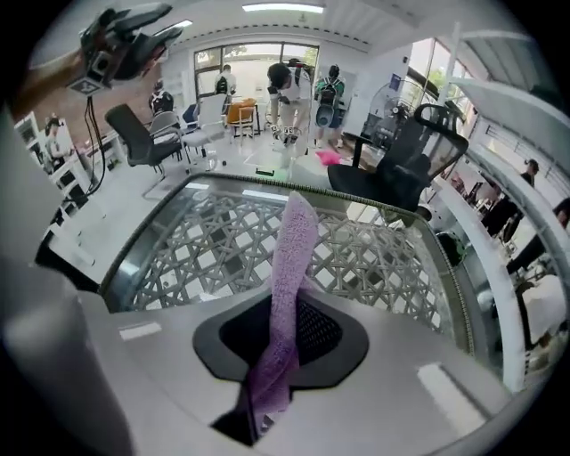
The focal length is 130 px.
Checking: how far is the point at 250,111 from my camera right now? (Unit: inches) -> From where the picture was taken, the point at 250,111 is about 78.6 inches away.
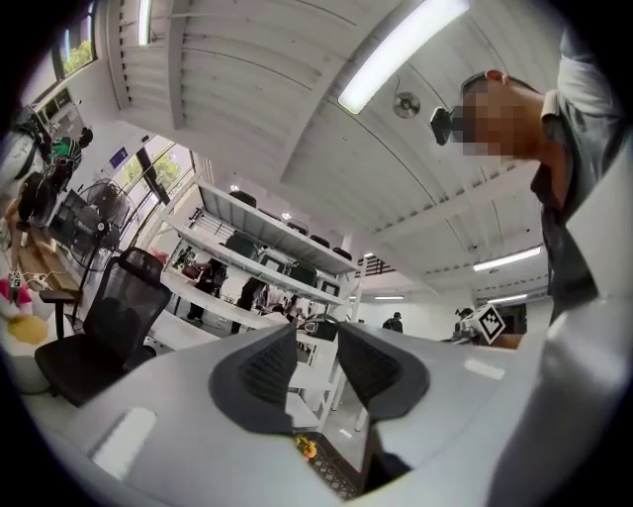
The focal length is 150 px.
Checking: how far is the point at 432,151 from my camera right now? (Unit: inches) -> From where the picture was taken, the point at 432,151 is about 45.1 inches away.
